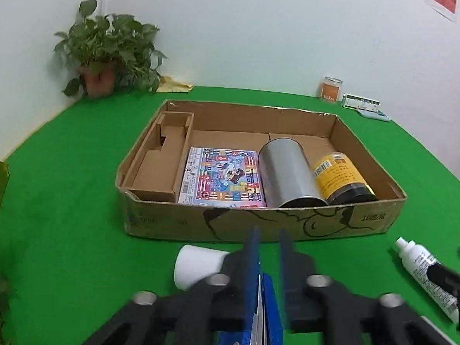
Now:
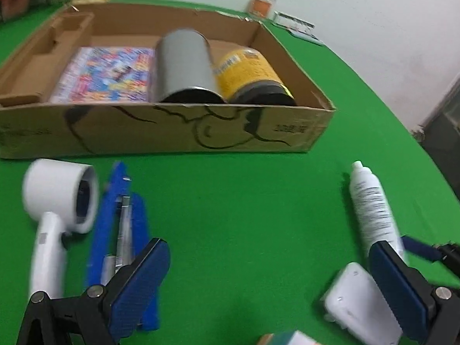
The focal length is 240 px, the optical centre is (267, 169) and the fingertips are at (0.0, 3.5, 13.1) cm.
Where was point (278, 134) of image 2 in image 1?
[364, 222]
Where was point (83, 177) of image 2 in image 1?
[226, 263]
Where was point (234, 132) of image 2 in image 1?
[332, 224]
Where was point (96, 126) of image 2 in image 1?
[229, 223]
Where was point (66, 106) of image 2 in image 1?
[205, 208]
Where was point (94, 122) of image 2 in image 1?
[227, 220]
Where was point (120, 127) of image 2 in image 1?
[249, 224]
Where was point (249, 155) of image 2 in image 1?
[343, 240]
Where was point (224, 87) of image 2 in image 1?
[322, 189]
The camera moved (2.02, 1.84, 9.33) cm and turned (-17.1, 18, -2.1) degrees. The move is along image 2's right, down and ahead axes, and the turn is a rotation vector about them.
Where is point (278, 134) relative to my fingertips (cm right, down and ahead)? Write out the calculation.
Match in image 1: (364, 222)
Lens distortion: too large to triangulate
Depth by eye ≈ 28.8 cm
Right of the camera = (x - centre x) × depth / focal length = (278 - 267) × 28.8 / 240 = 1.3 cm
Down from the camera = (y - centre y) × depth / focal length = (134 - 169) × 28.8 / 240 = -4.2 cm
Offset = (right, down, depth) - fingertips = (1.3, -4.2, 28.8) - (0.0, 3.5, 13.1) = (1.3, -7.7, 15.7) cm
Between the fingers? no
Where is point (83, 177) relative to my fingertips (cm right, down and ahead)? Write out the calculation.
Match in image 1: (226, 263)
Lens distortion: too large to triangulate
Depth by eye ≈ 14.6 cm
Right of the camera ≈ -14.4 cm
Down from the camera ≈ 0.6 cm
Offset = (right, down, depth) - fingertips = (-14.4, 0.6, 14.6) - (0.0, 3.5, 13.1) = (-14.4, -2.9, 1.5) cm
Between the fingers? no
